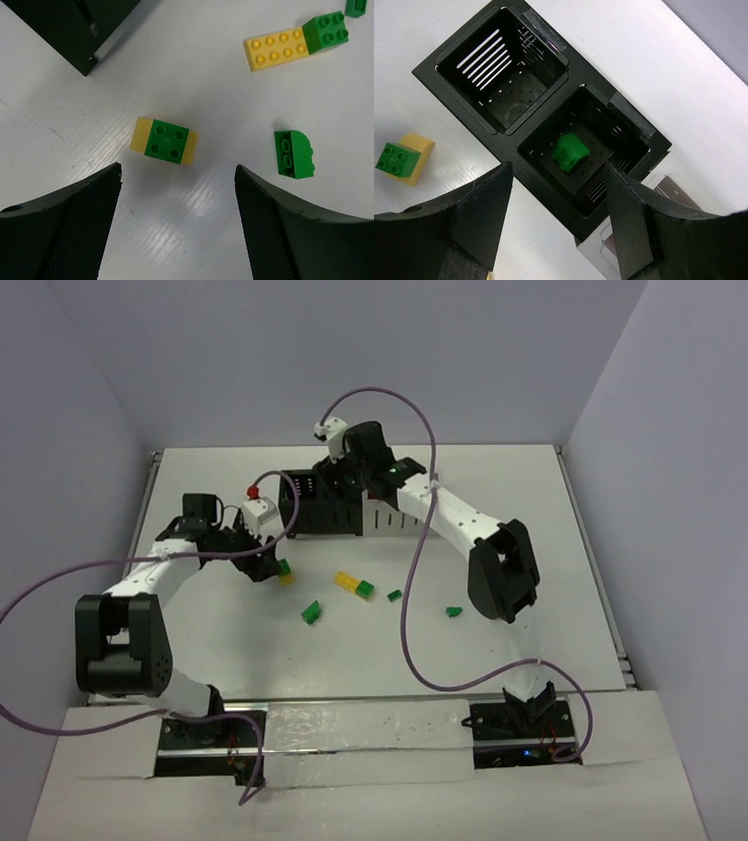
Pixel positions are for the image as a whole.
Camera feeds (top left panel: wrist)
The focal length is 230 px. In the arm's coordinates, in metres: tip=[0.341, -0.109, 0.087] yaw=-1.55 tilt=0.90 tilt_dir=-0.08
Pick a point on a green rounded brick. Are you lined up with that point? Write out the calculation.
Green rounded brick: at (294, 154)
Spot straight below the gripper: (173, 163)
Gap right in the picture ~ 0.116 m
Gap up in the picture ~ 0.007 m
Picture right, in the arm's axes = (cos(yaw), sin(yaw)) = (cos(-1.55), sin(-1.55)) = (0.021, -1.000)
Picture up, in the arm's axes = (-sin(yaw), cos(yaw)) = (1.000, 0.021)
Move = gap right * picture right + gap up * picture up = 0.116 * (0.021, -1.000) + 0.007 * (1.000, 0.021) = (0.009, -0.116) m
Target = tip + move = (0.341, -0.109) + (0.009, -0.116) = (0.350, -0.225) m
Length of the move = sqrt(0.009**2 + (-0.116)**2) = 0.116 m
Lined up (within 0.02 m)? 0.116 >= 0.02, so no
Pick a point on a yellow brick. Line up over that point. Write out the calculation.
Yellow brick: at (278, 48)
Spot straight below the gripper: (173, 163)
Gap right in the picture ~ 0.110 m
Gap up in the picture ~ 0.118 m
Picture right, in the arm's axes = (cos(yaw), sin(yaw)) = (cos(-1.55), sin(-1.55)) = (0.021, -1.000)
Picture up, in the arm's axes = (-sin(yaw), cos(yaw)) = (1.000, 0.021)
Move = gap right * picture right + gap up * picture up = 0.110 * (0.021, -1.000) + 0.118 * (1.000, 0.021) = (0.120, -0.108) m
Target = tip + move = (0.341, -0.109) + (0.120, -0.108) = (0.461, -0.217) m
Length of the move = sqrt(0.120**2 + (-0.108)**2) = 0.161 m
Lined up already (within 0.02 m)? 0.161 >= 0.02, so no
